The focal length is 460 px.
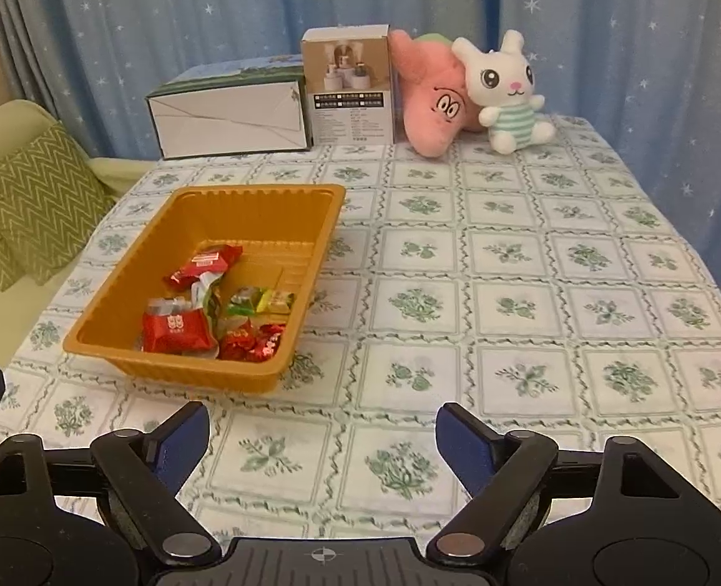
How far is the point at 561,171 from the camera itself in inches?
25.52

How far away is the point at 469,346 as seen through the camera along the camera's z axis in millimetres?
416

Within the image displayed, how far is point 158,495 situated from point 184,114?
30.53 inches

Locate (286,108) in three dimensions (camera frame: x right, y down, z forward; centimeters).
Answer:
(-11.4, -29.3, 69.5)

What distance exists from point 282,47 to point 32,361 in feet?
2.900

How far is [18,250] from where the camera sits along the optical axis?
1.061 m

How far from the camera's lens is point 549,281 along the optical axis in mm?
473

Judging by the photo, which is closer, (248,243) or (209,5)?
(248,243)

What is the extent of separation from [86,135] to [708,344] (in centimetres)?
172.7

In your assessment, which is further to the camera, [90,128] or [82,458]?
[90,128]

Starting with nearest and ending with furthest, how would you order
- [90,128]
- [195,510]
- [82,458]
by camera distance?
[82,458] → [195,510] → [90,128]

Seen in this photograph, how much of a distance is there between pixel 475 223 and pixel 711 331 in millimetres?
311

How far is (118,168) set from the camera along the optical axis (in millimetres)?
1253

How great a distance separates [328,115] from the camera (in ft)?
2.362

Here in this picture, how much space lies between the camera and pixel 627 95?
0.799 m

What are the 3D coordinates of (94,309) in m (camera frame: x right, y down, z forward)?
(-0.250, 0.015, 0.390)

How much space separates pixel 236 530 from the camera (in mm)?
298

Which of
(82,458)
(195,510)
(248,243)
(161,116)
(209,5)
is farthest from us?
(209,5)

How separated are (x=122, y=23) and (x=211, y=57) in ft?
1.177

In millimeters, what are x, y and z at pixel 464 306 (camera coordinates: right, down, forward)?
(102, 13, 455)

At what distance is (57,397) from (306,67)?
58.2 cm

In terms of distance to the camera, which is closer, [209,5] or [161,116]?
[161,116]

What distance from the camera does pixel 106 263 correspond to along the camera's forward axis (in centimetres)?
54.9
